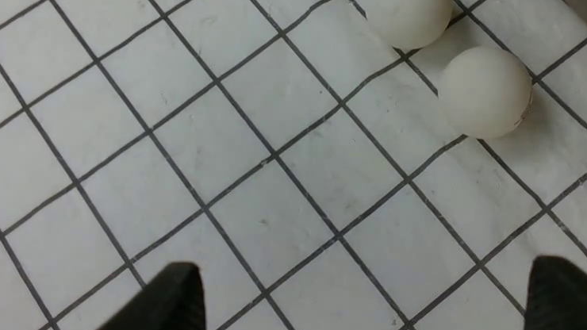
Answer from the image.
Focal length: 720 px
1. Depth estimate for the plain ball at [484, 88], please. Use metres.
0.300m.
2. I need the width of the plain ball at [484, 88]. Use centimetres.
3.9cm.
